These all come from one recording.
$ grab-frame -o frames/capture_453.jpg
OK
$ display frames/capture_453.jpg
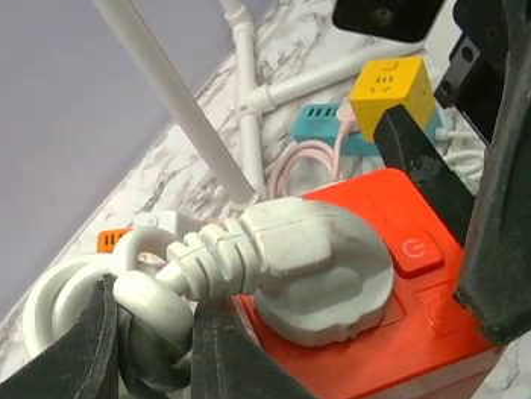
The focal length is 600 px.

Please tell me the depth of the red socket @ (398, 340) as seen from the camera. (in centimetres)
approximately 15 cm
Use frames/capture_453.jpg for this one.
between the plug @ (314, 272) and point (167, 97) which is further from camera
point (167, 97)
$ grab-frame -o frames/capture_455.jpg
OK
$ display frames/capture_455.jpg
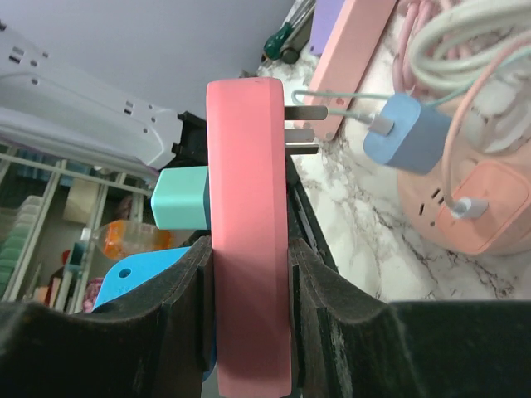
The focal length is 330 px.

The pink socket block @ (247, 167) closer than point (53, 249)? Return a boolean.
true
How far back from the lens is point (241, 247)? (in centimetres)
approximately 13 cm
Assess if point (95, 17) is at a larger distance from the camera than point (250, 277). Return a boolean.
true
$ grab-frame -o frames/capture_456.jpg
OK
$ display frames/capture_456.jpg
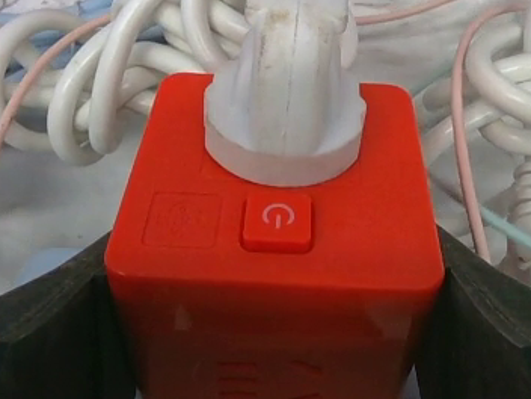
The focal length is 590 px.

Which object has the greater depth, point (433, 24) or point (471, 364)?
point (433, 24)
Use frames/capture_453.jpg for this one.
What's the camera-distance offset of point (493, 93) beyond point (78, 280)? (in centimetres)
approximately 9 cm
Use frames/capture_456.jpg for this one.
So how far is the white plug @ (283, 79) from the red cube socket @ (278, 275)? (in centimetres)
approximately 3 cm
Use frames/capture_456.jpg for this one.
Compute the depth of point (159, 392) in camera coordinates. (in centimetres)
approximately 12 cm
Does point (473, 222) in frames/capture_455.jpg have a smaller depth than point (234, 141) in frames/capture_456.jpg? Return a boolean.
false
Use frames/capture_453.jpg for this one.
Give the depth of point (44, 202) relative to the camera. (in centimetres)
approximately 77 cm
